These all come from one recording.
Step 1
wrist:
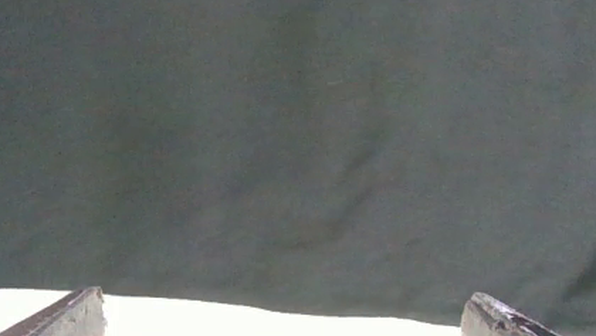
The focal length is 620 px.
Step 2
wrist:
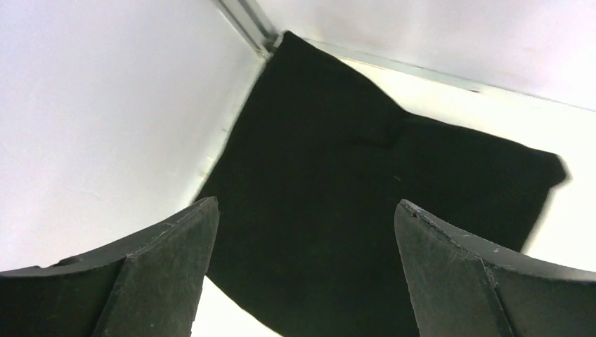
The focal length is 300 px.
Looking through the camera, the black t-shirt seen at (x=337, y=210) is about 301 mm away.
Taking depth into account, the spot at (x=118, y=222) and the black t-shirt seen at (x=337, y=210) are 243 mm apart.
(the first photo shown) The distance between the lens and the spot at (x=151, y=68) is 220 mm.
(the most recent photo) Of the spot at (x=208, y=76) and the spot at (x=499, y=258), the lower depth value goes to the spot at (x=499, y=258).
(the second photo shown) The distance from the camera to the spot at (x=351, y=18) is 307 mm.
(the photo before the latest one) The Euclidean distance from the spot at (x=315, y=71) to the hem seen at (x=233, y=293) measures 95 mm.
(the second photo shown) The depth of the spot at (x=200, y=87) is 364 mm.
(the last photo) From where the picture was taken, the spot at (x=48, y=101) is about 237 mm away.
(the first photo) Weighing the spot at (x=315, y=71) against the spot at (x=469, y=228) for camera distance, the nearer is the spot at (x=315, y=71).
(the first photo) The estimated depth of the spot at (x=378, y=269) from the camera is 274 mm.
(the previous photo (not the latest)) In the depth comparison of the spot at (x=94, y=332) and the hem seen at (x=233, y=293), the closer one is the spot at (x=94, y=332).
